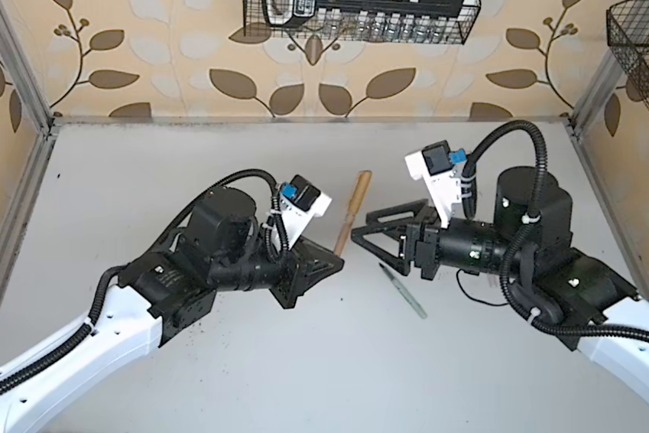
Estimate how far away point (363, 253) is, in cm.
65.7
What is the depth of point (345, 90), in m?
1.21
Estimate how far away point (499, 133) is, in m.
0.57
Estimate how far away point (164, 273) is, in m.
0.57
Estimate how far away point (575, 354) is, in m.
0.54
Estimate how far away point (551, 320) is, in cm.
53.5
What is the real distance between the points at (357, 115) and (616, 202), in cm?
55.6
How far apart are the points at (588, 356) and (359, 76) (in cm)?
76.1
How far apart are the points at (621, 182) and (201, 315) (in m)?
1.00
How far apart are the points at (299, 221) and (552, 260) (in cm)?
26.8
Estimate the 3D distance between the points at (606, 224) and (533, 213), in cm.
63.4
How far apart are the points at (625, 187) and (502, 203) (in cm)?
77.8
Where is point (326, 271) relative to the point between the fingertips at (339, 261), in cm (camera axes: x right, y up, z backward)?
-1.8, -1.0, 1.7
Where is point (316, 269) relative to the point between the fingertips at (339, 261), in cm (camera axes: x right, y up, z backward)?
-3.1, -1.0, 0.6
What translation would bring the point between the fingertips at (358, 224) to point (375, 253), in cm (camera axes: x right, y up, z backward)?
1.3, -3.0, 4.3
